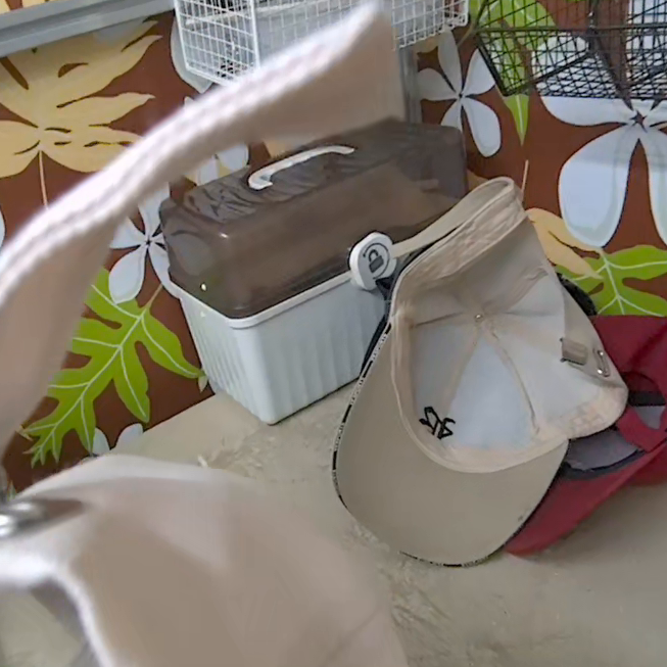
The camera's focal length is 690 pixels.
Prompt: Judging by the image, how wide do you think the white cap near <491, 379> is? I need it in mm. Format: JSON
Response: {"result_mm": 242}

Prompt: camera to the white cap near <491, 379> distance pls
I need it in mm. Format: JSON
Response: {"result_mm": 589}

